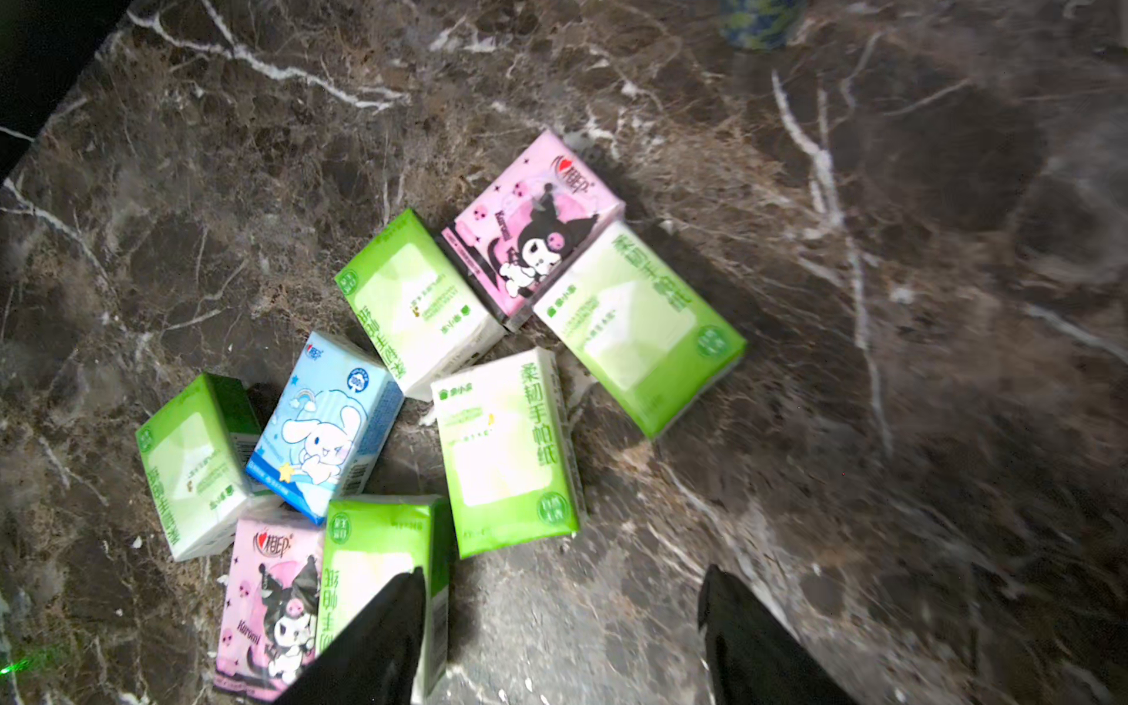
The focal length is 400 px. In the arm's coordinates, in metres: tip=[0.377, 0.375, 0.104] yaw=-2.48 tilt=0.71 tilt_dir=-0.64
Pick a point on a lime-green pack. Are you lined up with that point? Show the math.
Lime-green pack: pixel (385, 534)
Where the gripper would land if lowered straight down: (603, 525)
Error right in the image ≈ -0.090 m
Error up in the image ≈ -0.003 m
Image right, in the arm's axes = (cos(yaw), sin(yaw)) = (cos(-2.48), sin(-2.48)) = (-0.789, -0.614)
Image up, in the arm's axes = (-sin(yaw), cos(yaw)) = (0.614, -0.789)
Move = error right × image right + error up × image up = -0.090 × (-0.789, -0.614) + (-0.003) × (0.614, -0.789) = (0.069, 0.058) m
Target = tip + move = (0.377, 0.375) + (0.069, 0.058) = (0.446, 0.433) m
Distance to move = √(0.069² + 0.058²) = 0.090 m
Lined up (within 0.02 m)? 0.090 ≥ 0.02, so no
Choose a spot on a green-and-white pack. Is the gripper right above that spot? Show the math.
Green-and-white pack: pixel (636, 324)
Where the gripper would land if lowered straight down: (603, 525)
Error right in the image ≈ 0.019 m
Error up in the image ≈ 0.076 m
Image right, in the arm's axes = (cos(yaw), sin(yaw)) = (cos(-2.48), sin(-2.48)) = (-0.789, -0.614)
Image up, in the arm's axes = (-sin(yaw), cos(yaw)) = (0.614, -0.789)
Move = error right × image right + error up × image up = 0.019 × (-0.789, -0.614) + 0.076 × (0.614, -0.789) = (0.032, -0.072) m
Target = tip + move = (0.377, 0.375) + (0.032, -0.072) = (0.409, 0.303) m
Distance to move = √(0.032² + (-0.072)²) = 0.079 m
Lined up (within 0.02 m)? 0.079 ≥ 0.02, so no
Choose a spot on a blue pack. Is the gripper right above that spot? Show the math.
Blue pack: pixel (323, 439)
Where the gripper would land if lowered straight down: (603, 525)
Error right in the image ≈ -0.127 m
Error up in the image ≈ 0.034 m
Image right, in the arm's axes = (cos(yaw), sin(yaw)) = (cos(-2.48), sin(-2.48)) = (-0.789, -0.614)
Image up, in the arm's axes = (-sin(yaw), cos(yaw)) = (0.614, -0.789)
Move = error right × image right + error up × image up = -0.127 × (-0.789, -0.614) + 0.034 × (0.614, -0.789) = (0.121, 0.051) m
Target = tip + move = (0.377, 0.375) + (0.121, 0.051) = (0.498, 0.426) m
Distance to move = √(0.121² + 0.051²) = 0.131 m
Lined up (within 0.02 m)? 0.131 ≥ 0.02, so no
